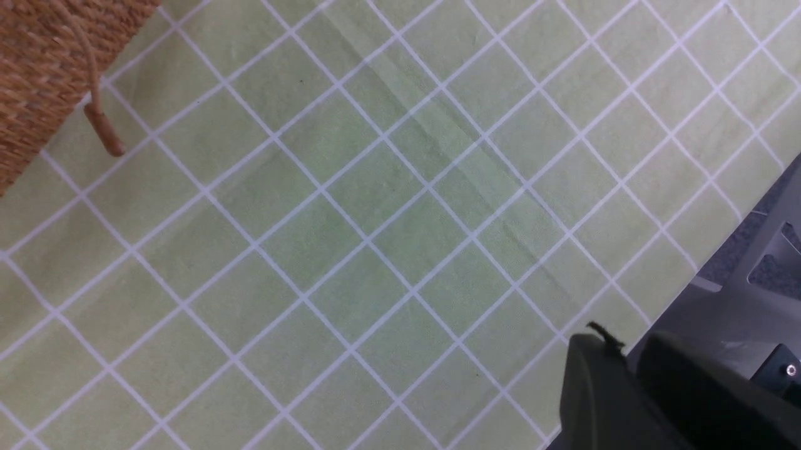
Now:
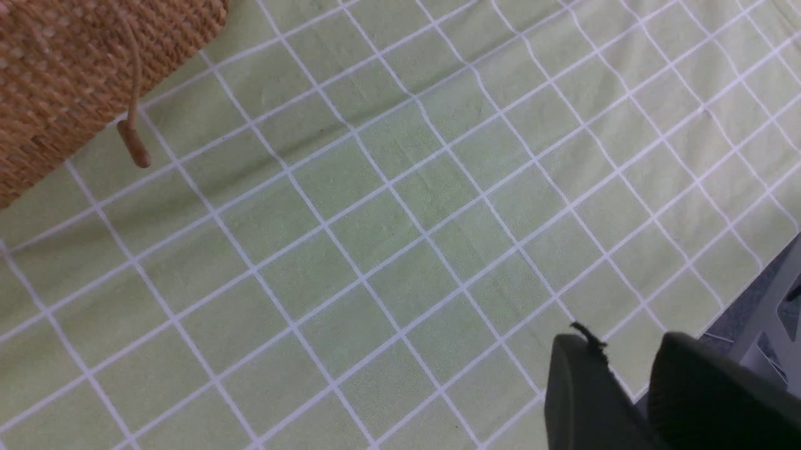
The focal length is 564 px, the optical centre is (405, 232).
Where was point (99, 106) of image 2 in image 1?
[60, 91]
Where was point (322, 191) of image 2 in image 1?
[315, 152]
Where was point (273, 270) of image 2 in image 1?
[275, 243]
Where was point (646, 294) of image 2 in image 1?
[664, 219]
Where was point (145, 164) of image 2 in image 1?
[119, 152]
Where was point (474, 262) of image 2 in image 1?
[481, 208]
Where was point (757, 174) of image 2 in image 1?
[786, 71]
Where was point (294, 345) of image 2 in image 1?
[307, 315]
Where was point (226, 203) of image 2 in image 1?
[216, 178]
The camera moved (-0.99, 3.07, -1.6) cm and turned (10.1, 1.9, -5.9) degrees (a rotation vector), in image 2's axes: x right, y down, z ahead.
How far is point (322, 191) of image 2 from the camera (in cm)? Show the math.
Match in image 1: (315, 152)
Lens distortion: small
Corrected for the turn = (315, 152) rotated by (-10.1, -1.9, 5.9) degrees = (300, 242)
Shift in y = 242 - 191 = 51 px
Pixels from centre = 242 - 232 = 10 px
Depth = (focal length * move down - pixels from centre * move ahead) / shift = (564 * 3.07 - 10 * (-1.6)) / 51 = (1731.48 - (-16)) / 51 = 1747.48 / 51 = 34.3 cm
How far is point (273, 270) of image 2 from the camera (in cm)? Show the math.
Match in image 1: (275, 243)
Lens distortion: small
Corrected for the turn = (275, 243) rotated by (-10.1, -1.9, 5.9) degrees = (247, 329)
Shift in y = 329 - 270 = 59 px
Pixels from centre = 329 - 232 = 97 px
Depth = (focal length * move down - pixels from centre * move ahead) / shift = (564 * 3.07 - 97 * (-1.6)) / 59 = (1731.48 - (-155.2)) / 59 = 1886.68 / 59 = 32.0 cm
